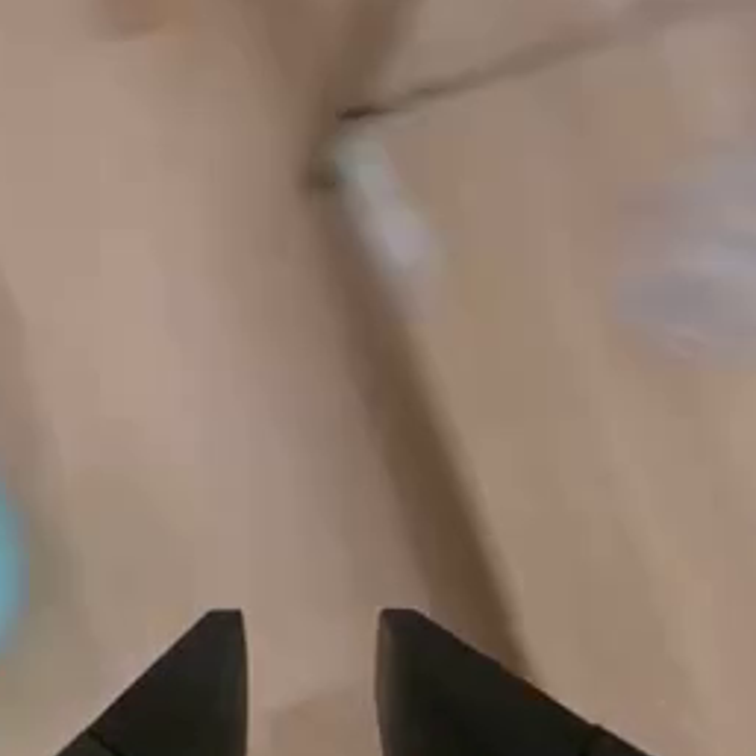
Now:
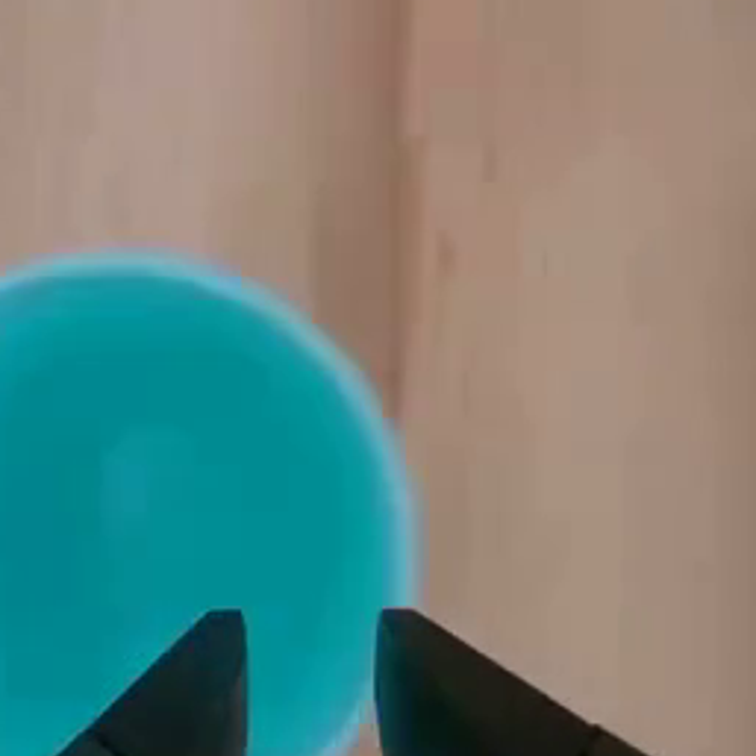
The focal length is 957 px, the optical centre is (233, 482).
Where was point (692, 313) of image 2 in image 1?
[196, 318]
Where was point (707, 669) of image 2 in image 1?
[293, 543]
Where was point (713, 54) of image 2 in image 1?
[149, 149]
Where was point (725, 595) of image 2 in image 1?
[286, 491]
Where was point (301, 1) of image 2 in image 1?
out of view
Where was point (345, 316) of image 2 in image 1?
out of view
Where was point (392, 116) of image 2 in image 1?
out of view
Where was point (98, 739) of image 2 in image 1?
on the gripper
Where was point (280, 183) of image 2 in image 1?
out of view
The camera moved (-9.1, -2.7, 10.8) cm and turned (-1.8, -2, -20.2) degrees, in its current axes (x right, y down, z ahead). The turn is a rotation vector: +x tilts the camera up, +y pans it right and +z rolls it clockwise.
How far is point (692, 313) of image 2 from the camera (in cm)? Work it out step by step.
Same point in image 1: (196, 318)
Lens distortion: small
Corrected for the turn = (196, 318) rotated by (1.8, 2, 20.2) degrees = (293, 291)
Parallax in x = 293 - 692 = -399 px
Pixels from centre = 293 - 233 = 60 px
Depth = (focal length * move right - pixels from centre * move ahead) / parallax = (957 * (-9.1) - 60 * 10.8) / (-399) = (-8708.7 - 648) / (-399) = -9356.7 / (-399) = 23.5 cm
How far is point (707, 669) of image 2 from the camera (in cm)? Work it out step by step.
Same point in image 1: (293, 543)
Lens distortion: small
Corrected for the turn = (293, 543) rotated by (1.8, 2, 20.2) degrees = (306, 536)
Parallax in x = 306 - 707 = -401 px
Pixels from centre = 306 - 233 = 73 px
Depth = (focal length * move right - pixels from centre * move ahead) / parallax = (957 * (-9.1) - 73 * 10.8) / (-401) = (-8708.7 - 788.4) / (-401) = -9497.1 / (-401) = 23.7 cm
